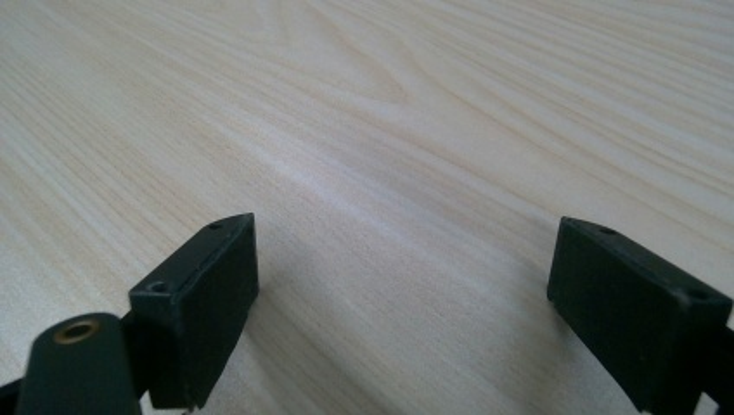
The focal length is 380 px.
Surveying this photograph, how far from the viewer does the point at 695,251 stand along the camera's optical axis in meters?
0.109

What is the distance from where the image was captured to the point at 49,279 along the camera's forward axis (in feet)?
0.343

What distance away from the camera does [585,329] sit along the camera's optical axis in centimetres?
7.7

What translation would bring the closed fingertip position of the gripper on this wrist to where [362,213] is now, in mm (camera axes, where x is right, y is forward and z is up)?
(-10, 3, 5)

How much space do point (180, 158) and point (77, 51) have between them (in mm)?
77

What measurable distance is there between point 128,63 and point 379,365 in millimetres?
147

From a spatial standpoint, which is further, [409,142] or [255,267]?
[409,142]

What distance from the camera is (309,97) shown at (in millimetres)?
139

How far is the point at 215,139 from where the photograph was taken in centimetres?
12.9

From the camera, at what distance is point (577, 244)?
3.09 inches

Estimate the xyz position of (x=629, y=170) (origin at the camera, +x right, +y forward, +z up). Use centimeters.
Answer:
(8.7, 12.3, 1.2)

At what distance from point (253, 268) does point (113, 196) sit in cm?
6.1

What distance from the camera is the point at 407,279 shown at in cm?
10.5

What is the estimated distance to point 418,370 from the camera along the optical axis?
94mm

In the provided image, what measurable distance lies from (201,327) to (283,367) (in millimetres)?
37

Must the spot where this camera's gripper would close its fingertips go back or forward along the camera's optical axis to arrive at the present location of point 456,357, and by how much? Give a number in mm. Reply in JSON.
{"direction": "back", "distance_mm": 17}

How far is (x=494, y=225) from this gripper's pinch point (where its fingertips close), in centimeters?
3.0

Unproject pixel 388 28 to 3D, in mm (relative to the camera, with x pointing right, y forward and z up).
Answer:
(9, 158, 75)

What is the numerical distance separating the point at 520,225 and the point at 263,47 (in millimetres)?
119

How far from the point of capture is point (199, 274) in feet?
0.210

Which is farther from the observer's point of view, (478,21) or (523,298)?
(478,21)

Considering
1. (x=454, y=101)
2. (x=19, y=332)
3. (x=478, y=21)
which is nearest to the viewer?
(x=19, y=332)

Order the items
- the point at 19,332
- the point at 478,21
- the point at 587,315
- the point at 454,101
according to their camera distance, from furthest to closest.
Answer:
the point at 478,21 > the point at 454,101 > the point at 19,332 > the point at 587,315

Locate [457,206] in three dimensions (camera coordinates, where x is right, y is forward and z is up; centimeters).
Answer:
(2.8, 11.6, 0.0)

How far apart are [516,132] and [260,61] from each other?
101mm

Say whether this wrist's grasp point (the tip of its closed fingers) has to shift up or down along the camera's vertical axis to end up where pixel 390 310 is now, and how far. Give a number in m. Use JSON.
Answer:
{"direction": "down", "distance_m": 0.021}

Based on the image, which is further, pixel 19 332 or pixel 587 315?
pixel 19 332
